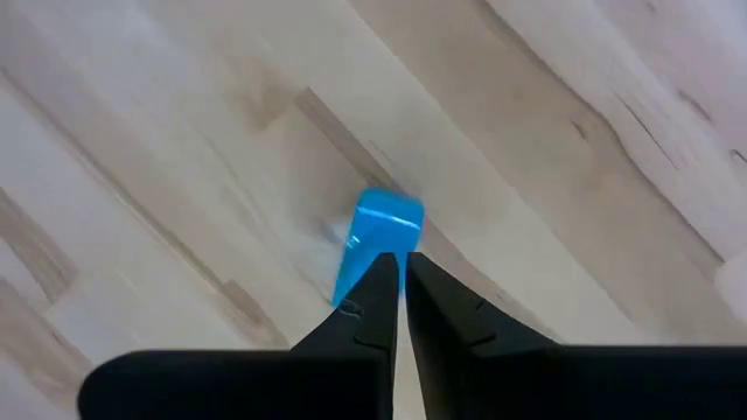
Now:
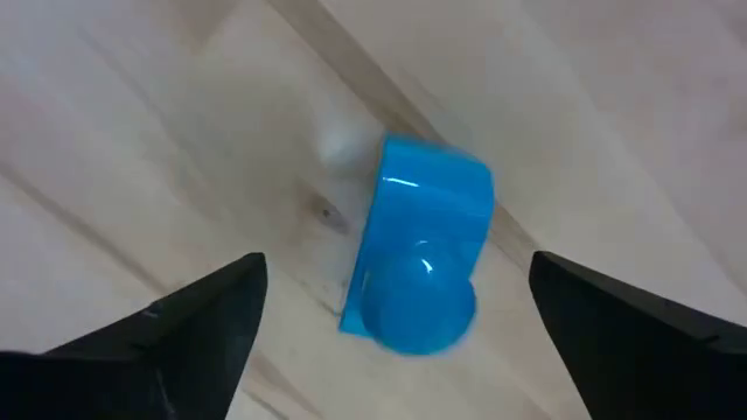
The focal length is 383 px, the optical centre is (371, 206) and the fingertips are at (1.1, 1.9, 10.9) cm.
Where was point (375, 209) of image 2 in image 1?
[353, 230]
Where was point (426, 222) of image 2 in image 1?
[383, 235]
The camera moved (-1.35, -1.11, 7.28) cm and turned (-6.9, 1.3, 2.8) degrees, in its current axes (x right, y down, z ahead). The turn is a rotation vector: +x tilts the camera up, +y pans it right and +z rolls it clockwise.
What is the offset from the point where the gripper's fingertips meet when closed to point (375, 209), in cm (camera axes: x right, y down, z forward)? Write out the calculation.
In image 1: (353, 230)
Lens distortion: small
With the camera's turn undone = (353, 230) rotated by (6.9, -1.3, -2.8) degrees = (344, 185)
Disparity in x = 344 - 375 = -31 px
Pixels from centre = 344 - 371 = -27 px
Depth = (focal length * move right - pixels from centre * move ahead) / disparity = (383 * (-1.35) - (-27) * 7.28) / (-31) = (-517.05 - (-196.56)) / (-31) = -320.49 / (-31) = 10.3 cm
Right of the camera = (x - centre x) * depth / focal length = (375 - 371) * 10.3 / 383 = 0.1 cm
Down from the camera = (y - centre y) * depth / focal length = (209 - 206) * 10.3 / 383 = 0.1 cm
From the fingertips = (right, down, depth) - fingertips = (0.1, 0.1, 10.3) - (1.1, 1.9, 10.9) = (-1.0, -1.8, -0.6) cm
Between the fingers? no
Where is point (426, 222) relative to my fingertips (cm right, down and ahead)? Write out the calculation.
In image 1: (383, 235)
Lens distortion: small
With the camera's turn undone = (383, 235) rotated by (6.9, -1.3, -2.8) degrees = (375, 188)
Disparity in x = 375 - 426 = -51 px
Pixels from centre = 375 - 371 = 4 px
Depth = (focal length * move right - pixels from centre * move ahead) / disparity = (383 * (-1.35) - 4 * 7.28) / (-51) = (-517.05 - 29.12) / (-51) = -546.17 / (-51) = 10.7 cm
Right of the camera = (x - centre x) * depth / focal length = (426 - 371) * 10.7 / 383 = 1.5 cm
Down from the camera = (y - centre y) * depth / focal length = (222 - 206) * 10.7 / 383 = 0.4 cm
From the fingertips = (right, down, depth) - fingertips = (1.5, 0.4, 10.7) - (1.1, 1.9, 10.9) = (0.4, -1.5, -0.2) cm
Between the fingers? maybe
